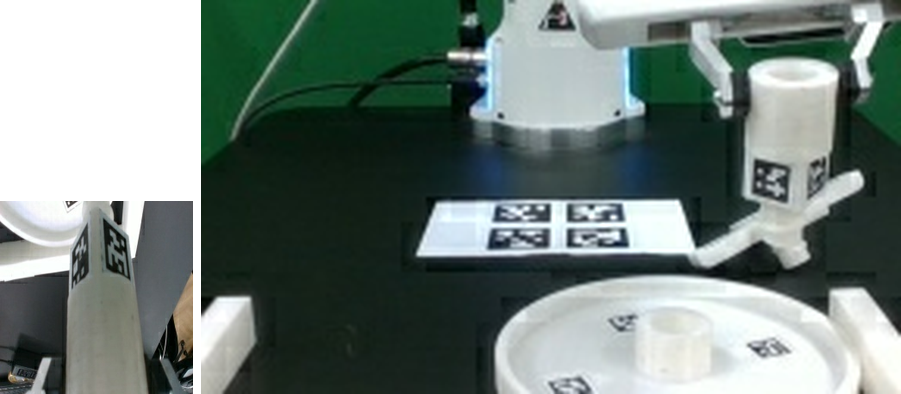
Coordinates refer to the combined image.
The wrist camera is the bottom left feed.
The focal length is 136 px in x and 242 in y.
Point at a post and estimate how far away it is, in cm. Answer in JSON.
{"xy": [99, 313], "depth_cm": 7.4}
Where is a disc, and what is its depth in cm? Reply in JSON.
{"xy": [47, 223], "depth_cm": 21.2}
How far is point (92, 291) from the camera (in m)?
0.077
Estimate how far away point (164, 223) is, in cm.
23.6
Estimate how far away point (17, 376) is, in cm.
41.3
